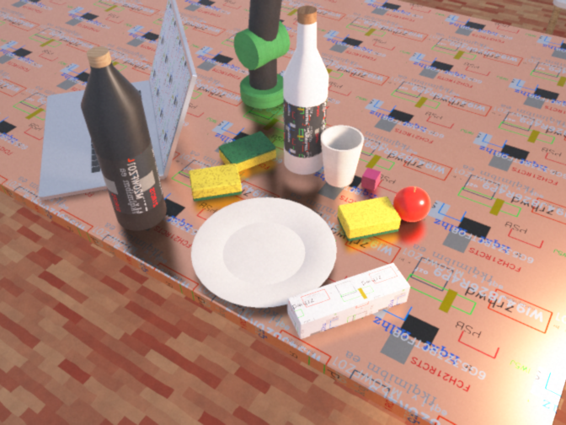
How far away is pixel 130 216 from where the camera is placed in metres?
0.901

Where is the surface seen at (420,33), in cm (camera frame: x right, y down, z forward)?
(35.2, -45.8, 140.6)

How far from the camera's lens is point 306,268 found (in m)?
0.854

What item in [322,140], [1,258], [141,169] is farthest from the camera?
[1,258]

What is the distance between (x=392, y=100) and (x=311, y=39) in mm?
388

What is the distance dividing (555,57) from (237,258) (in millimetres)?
946

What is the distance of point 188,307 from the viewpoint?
172.6 centimetres

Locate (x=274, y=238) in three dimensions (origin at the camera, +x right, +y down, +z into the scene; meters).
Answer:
(-0.015, 0.043, 0.905)

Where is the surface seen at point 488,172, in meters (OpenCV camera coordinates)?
(0.379, -0.074, 1.021)

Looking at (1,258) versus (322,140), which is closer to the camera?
(322,140)

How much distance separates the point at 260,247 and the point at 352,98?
47.7cm

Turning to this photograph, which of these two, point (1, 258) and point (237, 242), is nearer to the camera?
point (237, 242)

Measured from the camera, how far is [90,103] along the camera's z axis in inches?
29.91

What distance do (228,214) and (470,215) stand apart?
0.414 metres

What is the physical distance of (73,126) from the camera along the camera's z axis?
112.1 cm

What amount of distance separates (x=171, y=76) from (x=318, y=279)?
0.490 metres

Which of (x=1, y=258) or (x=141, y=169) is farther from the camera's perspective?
(x=1, y=258)

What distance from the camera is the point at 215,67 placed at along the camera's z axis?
1.303 m

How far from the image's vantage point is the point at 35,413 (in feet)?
4.852

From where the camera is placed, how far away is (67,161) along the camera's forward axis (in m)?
1.041

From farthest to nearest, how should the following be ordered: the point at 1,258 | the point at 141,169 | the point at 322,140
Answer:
the point at 1,258 > the point at 322,140 > the point at 141,169

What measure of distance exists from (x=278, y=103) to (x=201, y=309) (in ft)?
2.651

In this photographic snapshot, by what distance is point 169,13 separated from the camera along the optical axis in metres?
1.098
